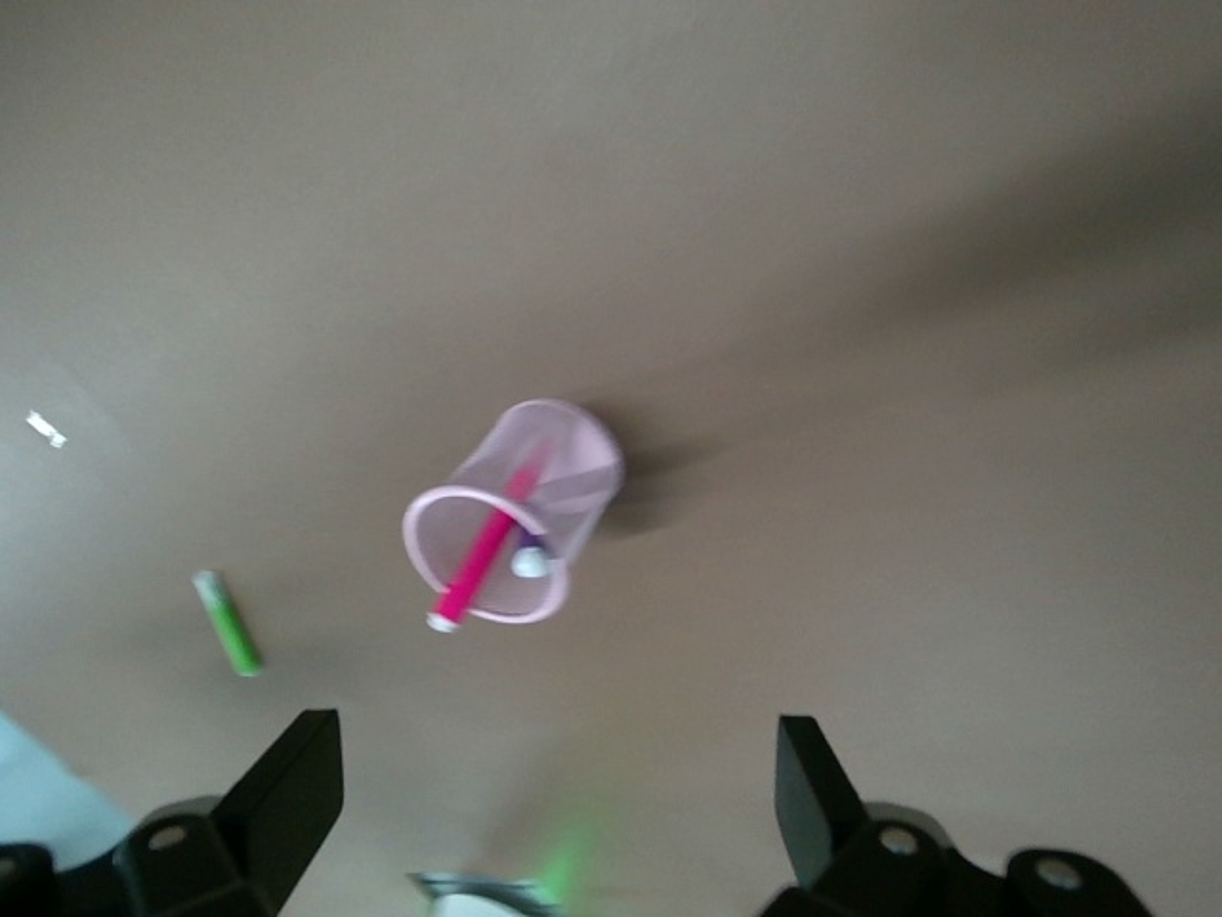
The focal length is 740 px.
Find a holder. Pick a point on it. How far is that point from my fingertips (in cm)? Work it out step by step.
Where the fingertips would meet: at (567, 730), depth ~ 16.4 cm
Holder: at (518, 512), depth ~ 34.7 cm
Ahead = object depth - fingertip depth = 34.7 - 16.4 = 18.3 cm
Right of the fingertips ~ -3.5 cm
Down from the fingertips ~ -3.6 cm
Straight-line distance = sqrt(ahead**2 + right**2 + down**2) = sqrt(18.3**2 + (-3.5)**2 + (-3.6)**2) = 19.0 cm
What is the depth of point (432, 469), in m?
0.497
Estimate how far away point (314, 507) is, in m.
0.562
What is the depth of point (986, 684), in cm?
44.3
